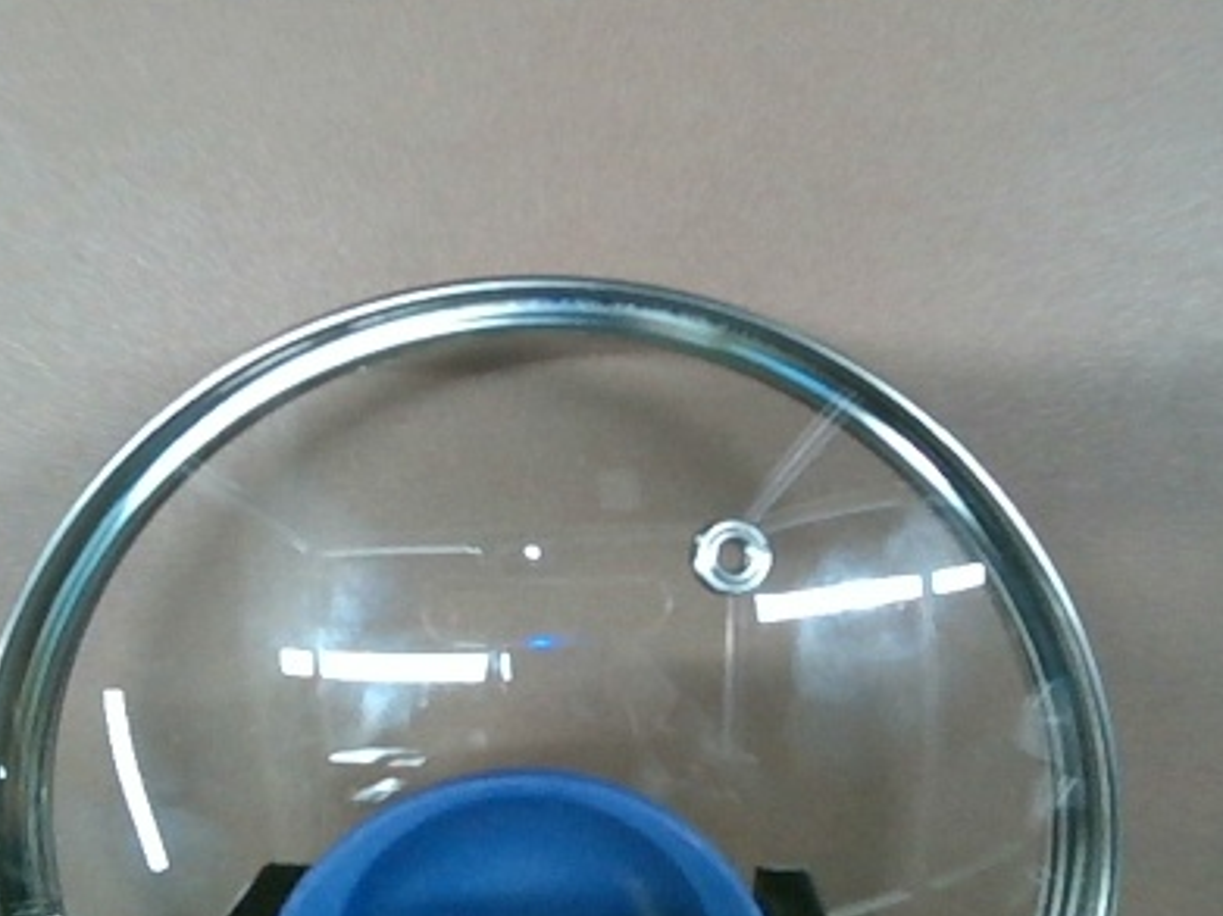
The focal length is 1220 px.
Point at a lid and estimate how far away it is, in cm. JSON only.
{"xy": [583, 526], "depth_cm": 20.0}
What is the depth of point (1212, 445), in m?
0.222
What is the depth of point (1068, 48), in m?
0.213
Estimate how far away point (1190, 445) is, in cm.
22.1
